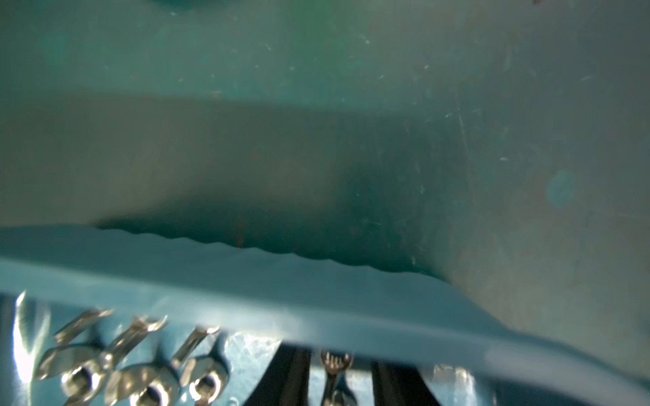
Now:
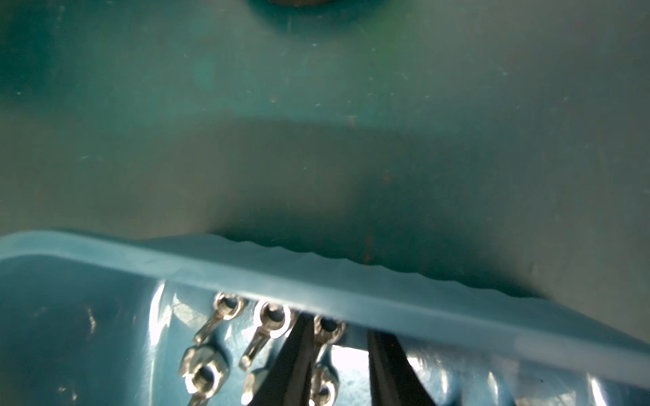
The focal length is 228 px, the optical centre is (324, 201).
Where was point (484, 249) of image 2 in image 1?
[354, 224]
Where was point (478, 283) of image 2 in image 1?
[349, 259]
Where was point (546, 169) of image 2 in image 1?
[408, 139]
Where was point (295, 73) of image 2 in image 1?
[156, 47]
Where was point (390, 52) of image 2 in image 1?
[253, 20]
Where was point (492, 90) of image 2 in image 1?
[355, 58]
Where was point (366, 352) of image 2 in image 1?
[242, 340]
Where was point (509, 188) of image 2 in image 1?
[375, 160]
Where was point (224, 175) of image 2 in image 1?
[85, 162]
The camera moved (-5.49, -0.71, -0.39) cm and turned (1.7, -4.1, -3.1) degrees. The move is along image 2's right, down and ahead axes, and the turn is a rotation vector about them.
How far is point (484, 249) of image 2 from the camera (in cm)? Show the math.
Same point in image 1: (354, 224)
Lens distortion: small
Without the rotation = (354, 224) rotated by (-1.7, 4.1, 3.1) degrees = (369, 233)
Disparity in x = 369 − 484 = -115 px
Pixels from centre = 369 − 324 = 45 px
Depth = (focal length × move right − pixels from centre × move ahead) ÷ disparity = (228 × (-5.49) − 45 × (-0.39)) ÷ (-115) = (-1251.72 − (-17.55)) ÷ (-115) = -1234.17 ÷ (-115) = 10.7 cm
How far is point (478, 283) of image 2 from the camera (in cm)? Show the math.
Same point in image 1: (349, 259)
Lens distortion: small
Without the rotation = (349, 259) rotated by (-1.7, 4.1, 3.1) degrees = (363, 269)
Disparity in x = 363 − 478 = -115 px
Pixels from centre = 363 − 324 = 39 px
Depth = (focal length × move right − pixels from centre × move ahead) ÷ disparity = (228 × (-5.49) − 39 × (-0.39)) ÷ (-115) = (-1251.72 − (-15.21)) ÷ (-115) = -1236.51 ÷ (-115) = 10.8 cm
